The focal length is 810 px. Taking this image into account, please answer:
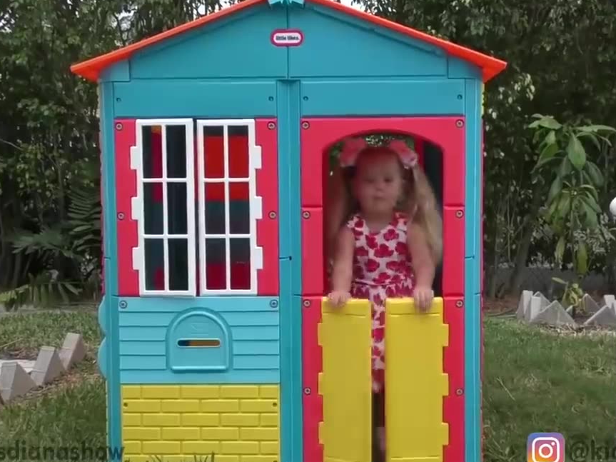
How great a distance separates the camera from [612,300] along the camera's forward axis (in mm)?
6983

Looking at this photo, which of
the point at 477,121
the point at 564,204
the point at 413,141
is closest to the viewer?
the point at 477,121

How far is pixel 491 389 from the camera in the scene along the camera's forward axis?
4.66 meters

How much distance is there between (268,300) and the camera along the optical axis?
3.25m

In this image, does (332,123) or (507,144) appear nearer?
(332,123)

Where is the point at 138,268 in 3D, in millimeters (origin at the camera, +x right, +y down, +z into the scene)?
(-682, 152, 3252)

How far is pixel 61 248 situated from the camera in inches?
349

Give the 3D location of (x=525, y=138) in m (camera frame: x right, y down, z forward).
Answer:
(2.22, -0.95, 8.20)

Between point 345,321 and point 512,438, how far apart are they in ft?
3.89

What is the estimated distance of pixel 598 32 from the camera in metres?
7.99

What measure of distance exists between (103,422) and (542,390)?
8.02ft

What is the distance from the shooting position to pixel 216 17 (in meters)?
3.16

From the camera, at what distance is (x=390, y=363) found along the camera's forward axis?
3.19 meters

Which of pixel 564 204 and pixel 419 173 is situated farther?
pixel 564 204

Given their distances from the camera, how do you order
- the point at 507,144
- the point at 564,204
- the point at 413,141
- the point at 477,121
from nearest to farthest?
the point at 477,121
the point at 413,141
the point at 564,204
the point at 507,144

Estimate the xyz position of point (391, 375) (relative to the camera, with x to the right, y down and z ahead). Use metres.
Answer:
(0.33, 0.57, 3.19)

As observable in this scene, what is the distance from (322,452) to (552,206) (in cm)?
430

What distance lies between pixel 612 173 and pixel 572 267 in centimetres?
106

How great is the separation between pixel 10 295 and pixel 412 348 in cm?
614

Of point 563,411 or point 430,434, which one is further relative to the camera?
point 563,411

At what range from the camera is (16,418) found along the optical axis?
4.12 metres

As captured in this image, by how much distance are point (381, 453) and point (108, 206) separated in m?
1.53

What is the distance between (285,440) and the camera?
3282 mm
